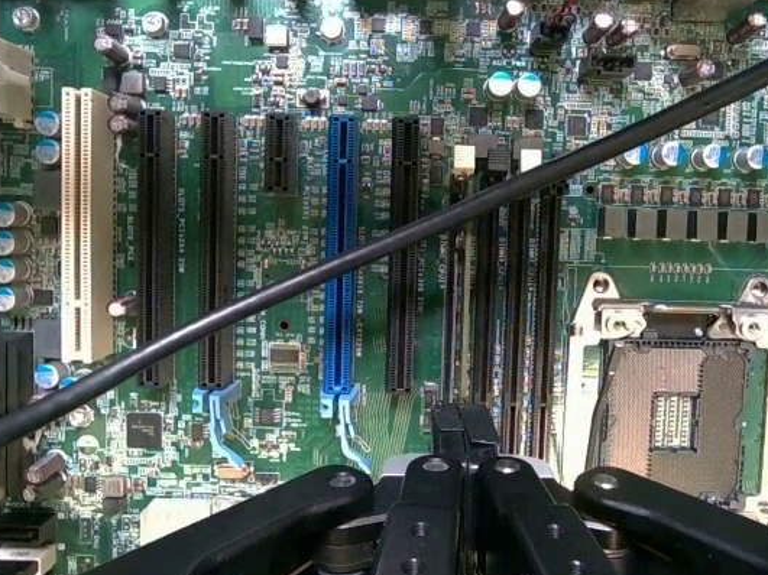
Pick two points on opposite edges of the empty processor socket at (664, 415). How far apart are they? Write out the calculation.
Real size ≈ 4.8 cm
Edge pixels: (603, 410), (736, 421)
Apparent size = √((736 − 603)² + (421 − 410)²) = 133 px
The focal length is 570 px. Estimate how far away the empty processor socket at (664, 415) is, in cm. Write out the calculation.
Depth = focal length × real size / apparent size = 570 × 4.8 / 133 = 20.6 cm
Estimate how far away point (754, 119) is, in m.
0.19
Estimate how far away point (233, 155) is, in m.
0.19
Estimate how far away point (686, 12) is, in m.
0.19
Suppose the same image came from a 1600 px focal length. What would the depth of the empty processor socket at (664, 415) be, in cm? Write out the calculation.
Depth = focal length × real size / apparent size = 1600 × 4.8 / 133 = 57.7 cm
